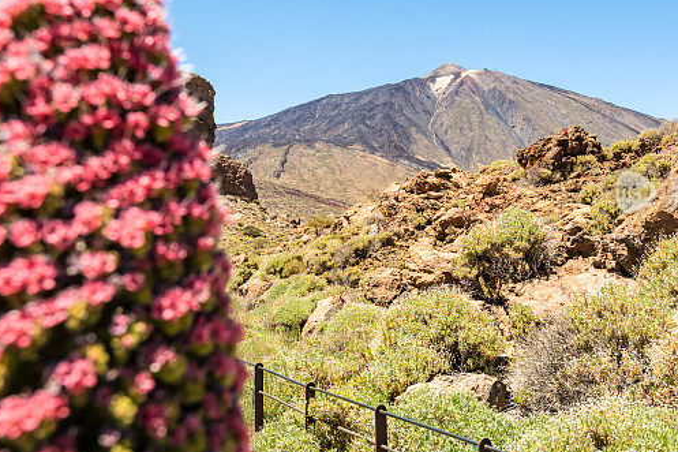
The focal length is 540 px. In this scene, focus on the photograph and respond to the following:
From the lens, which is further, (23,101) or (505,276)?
(505,276)

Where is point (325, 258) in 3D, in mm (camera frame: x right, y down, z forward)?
(-403, 1037, 17805)

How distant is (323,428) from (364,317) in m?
3.65

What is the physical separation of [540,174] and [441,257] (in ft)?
16.0

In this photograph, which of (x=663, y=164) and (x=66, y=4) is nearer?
(x=66, y=4)

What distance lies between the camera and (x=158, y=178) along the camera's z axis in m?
1.75

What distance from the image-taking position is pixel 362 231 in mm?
18142

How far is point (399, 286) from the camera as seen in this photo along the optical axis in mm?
12117

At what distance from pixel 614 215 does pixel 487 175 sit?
5.48m

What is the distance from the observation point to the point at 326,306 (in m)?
13.3

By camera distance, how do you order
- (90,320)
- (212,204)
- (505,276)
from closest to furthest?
(90,320)
(212,204)
(505,276)

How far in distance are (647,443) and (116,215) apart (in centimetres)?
523

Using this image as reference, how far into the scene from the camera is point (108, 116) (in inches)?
68.4

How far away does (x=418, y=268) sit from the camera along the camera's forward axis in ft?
39.6

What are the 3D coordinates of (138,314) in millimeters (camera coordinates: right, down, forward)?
(-589, 259, 1670)

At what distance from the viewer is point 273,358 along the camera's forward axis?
9.93 m

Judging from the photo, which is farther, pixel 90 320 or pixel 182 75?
pixel 182 75

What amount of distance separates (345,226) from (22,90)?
744 inches

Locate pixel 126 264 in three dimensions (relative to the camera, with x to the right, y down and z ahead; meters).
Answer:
(-0.63, 0.11, 1.68)

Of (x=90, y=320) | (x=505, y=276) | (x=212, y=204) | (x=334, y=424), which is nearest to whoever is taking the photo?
(x=90, y=320)

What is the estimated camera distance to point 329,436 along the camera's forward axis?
6987 millimetres

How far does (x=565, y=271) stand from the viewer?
10426 mm

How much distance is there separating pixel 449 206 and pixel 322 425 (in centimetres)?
957
